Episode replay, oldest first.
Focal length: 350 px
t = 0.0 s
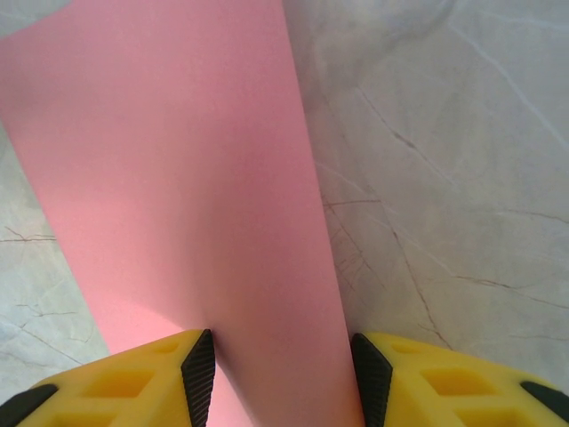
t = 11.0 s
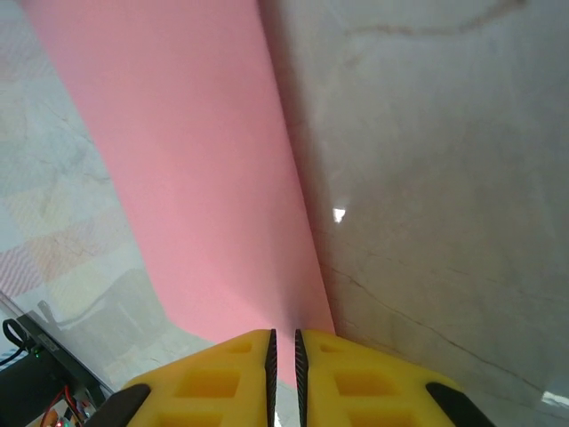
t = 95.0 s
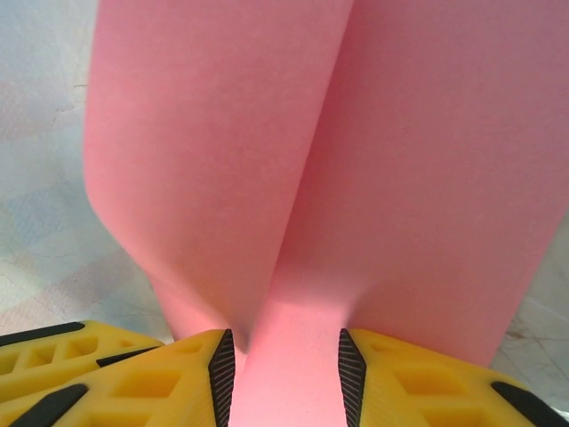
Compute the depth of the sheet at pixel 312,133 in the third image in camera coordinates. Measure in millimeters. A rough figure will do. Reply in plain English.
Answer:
The camera sees the sheet at pixel 312,133 in the third image at a depth of 75 mm.
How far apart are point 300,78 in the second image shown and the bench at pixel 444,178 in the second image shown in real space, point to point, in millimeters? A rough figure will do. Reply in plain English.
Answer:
A string stretched from point 300,78 in the second image shown to the bench at pixel 444,178 in the second image shown would measure 33 mm.
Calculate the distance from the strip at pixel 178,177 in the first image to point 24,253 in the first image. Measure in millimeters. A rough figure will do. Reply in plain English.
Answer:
Point 24,253 in the first image lies at a distance from the strip at pixel 178,177 in the first image of about 69 mm.
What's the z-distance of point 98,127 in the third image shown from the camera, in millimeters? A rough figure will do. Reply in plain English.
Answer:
As far as I can tell, point 98,127 in the third image shown is 109 mm from the camera.
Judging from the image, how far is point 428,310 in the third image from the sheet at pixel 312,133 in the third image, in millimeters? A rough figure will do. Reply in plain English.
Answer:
A string stretched from point 428,310 in the third image to the sheet at pixel 312,133 in the third image would measure 47 mm.
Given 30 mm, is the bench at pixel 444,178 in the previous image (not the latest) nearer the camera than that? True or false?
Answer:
false
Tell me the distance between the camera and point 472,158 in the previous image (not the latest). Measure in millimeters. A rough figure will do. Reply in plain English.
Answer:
As far as I can tell, point 472,158 in the previous image (not the latest) is 55 mm from the camera.
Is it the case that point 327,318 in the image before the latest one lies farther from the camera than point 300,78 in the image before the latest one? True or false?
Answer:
true
